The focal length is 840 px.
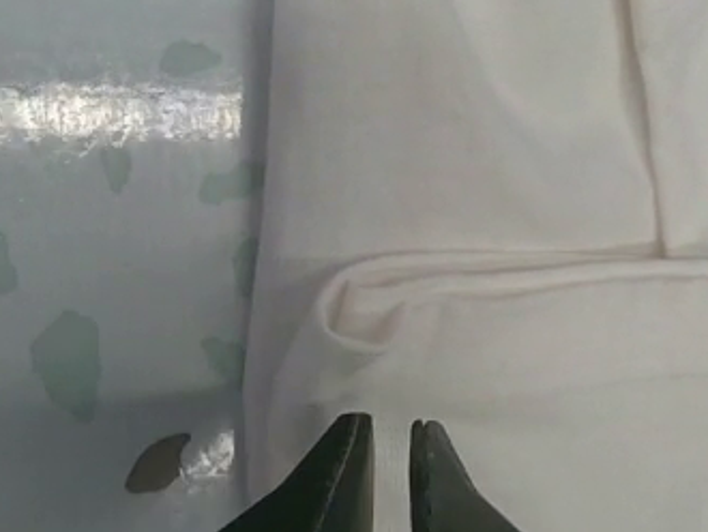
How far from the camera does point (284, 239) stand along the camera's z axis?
16.1cm

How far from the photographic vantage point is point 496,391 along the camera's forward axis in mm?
185

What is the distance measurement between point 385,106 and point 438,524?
95 millimetres

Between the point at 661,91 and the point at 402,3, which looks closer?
the point at 402,3

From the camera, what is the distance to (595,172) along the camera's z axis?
191mm

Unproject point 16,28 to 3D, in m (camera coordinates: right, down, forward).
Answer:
(-0.053, -0.038, 0.139)

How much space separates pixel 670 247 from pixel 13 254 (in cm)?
14.7

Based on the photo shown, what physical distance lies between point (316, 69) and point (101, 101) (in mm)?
39

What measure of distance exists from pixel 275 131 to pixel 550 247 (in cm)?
7.0

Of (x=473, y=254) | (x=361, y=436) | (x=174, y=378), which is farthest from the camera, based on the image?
(x=473, y=254)

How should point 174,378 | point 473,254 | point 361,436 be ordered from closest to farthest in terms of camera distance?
1. point 361,436
2. point 174,378
3. point 473,254

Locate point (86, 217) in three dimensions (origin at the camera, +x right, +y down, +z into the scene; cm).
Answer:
(-4.5, -0.8, 14.8)

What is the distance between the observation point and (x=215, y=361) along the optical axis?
0.530 ft

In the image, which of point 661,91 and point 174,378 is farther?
point 661,91

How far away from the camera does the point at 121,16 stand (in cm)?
14.6

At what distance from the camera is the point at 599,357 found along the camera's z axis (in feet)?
0.64

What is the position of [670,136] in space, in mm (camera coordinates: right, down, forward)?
(78, -32, 199)

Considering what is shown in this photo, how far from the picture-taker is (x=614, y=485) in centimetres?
20.4

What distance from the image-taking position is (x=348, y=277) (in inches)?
6.51

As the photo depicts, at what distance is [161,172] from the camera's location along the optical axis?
0.500 feet

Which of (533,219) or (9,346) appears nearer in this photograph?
(9,346)

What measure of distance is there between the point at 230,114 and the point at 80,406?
0.192 feet

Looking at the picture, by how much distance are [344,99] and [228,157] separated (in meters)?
0.03
